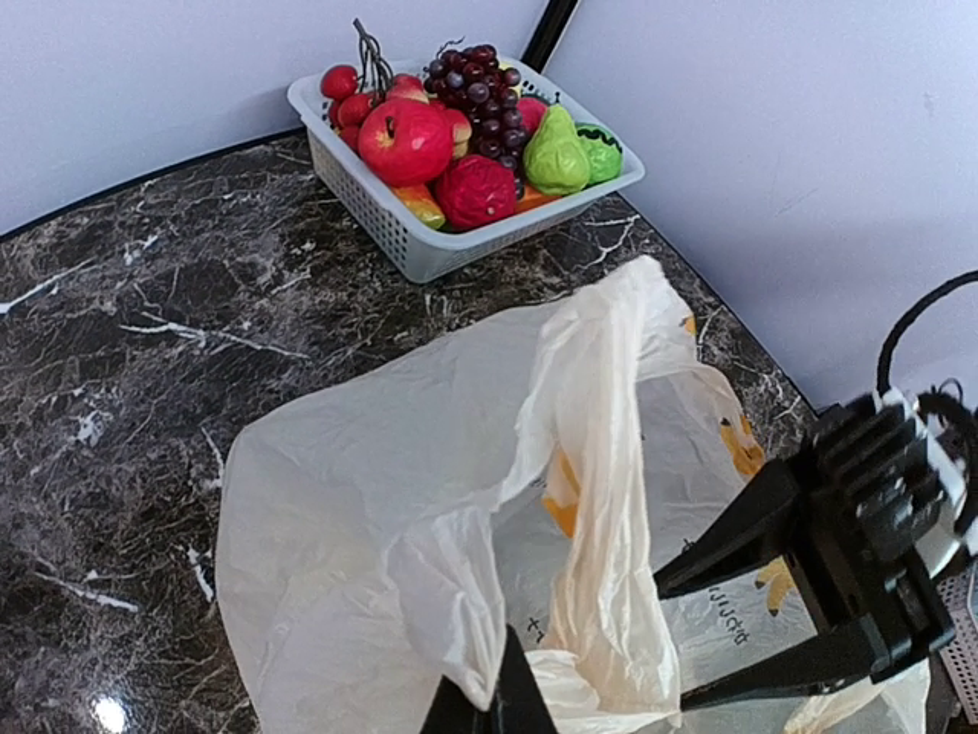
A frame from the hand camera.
Q1. To crop away whatever lies beyond the red apple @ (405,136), on the side opposite the green pear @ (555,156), which edge of the image would you trim, right or left?
A1. Left

Q2. If a vertical line is drawn on the image halfway between the green pear and the red apple, is the red apple to its right or left?
A2. Left

